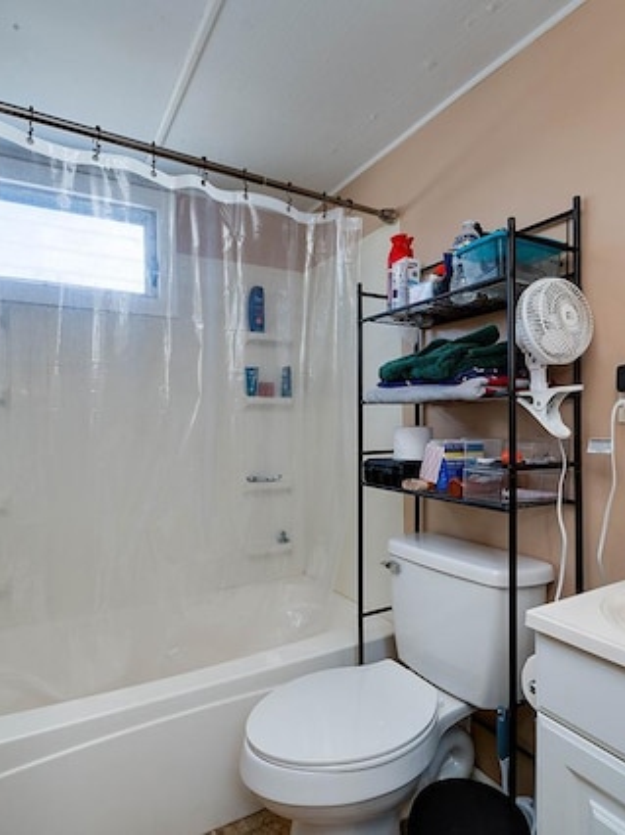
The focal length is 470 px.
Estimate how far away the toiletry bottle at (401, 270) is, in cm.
159.4
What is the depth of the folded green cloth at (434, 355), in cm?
133.4
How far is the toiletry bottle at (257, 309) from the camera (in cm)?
191.5
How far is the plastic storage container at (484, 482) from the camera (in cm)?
127.1
